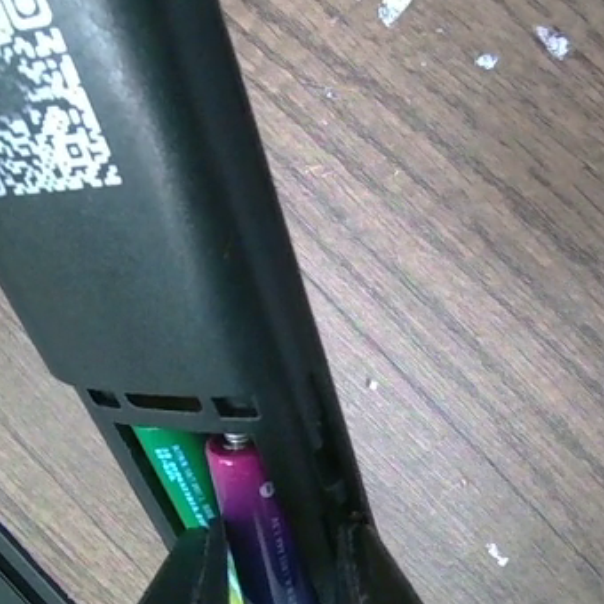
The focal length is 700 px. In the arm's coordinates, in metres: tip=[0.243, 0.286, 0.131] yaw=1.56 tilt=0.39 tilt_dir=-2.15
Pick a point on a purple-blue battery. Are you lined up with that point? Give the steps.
Purple-blue battery: pixel (279, 601)
Where the gripper would land: (313, 566)
Gap right in the image ≈ -0.003 m
Gap up in the image ≈ -0.002 m
Image right, in the arm's axes = (cos(yaw), sin(yaw)) = (cos(1.56), sin(1.56)) = (0.011, 1.000)
Image up, in the arm's axes = (-sin(yaw), cos(yaw)) = (-1.000, 0.011)
Move = gap right × image right + gap up × image up = -0.003 × (0.011, 1.000) + (-0.002) × (-1.000, 0.011) = (0.002, -0.003) m
Target = tip + move = (0.243, 0.286) + (0.002, -0.003) = (0.245, 0.283) m
Distance to move = √(0.002² + (-0.003)²) = 0.004 m
Lined up (within 0.02 m)? 0.004 < 0.02, so yes
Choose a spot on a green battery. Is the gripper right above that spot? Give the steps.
Green battery: pixel (176, 457)
Where the gripper would land: (313, 566)
Gap right in the image ≈ -0.017 m
Gap up in the image ≈ 0.017 m
Image right, in the arm's axes = (cos(yaw), sin(yaw)) = (cos(1.56), sin(1.56)) = (0.011, 1.000)
Image up, in the arm's axes = (-sin(yaw), cos(yaw)) = (-1.000, 0.011)
Move = gap right × image right + gap up × image up = -0.017 × (0.011, 1.000) + 0.017 × (-1.000, 0.011) = (-0.017, -0.017) m
Target = tip + move = (0.243, 0.286) + (-0.017, -0.017) = (0.226, 0.269) m
Distance to move = √((-0.017)² + (-0.017)²) = 0.024 m
Lined up (within 0.02 m)? 0.024 ≥ 0.02, so no
